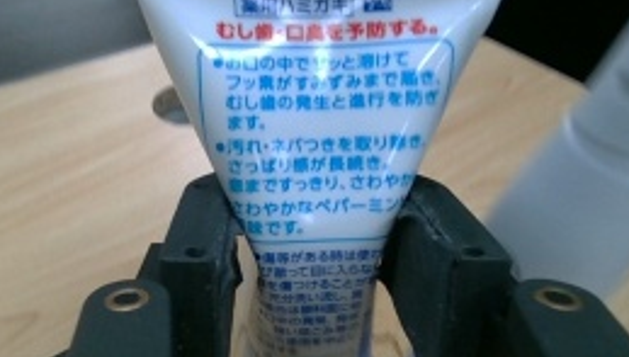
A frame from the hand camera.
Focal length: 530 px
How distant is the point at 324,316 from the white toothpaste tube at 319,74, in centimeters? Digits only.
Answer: 4.4
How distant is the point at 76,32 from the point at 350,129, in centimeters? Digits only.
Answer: 161.0
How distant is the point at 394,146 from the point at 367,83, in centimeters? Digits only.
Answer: 1.2
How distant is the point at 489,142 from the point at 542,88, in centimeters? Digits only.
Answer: 8.6
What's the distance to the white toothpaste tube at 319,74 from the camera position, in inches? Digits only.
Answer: 3.3
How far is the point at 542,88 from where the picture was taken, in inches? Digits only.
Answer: 15.3
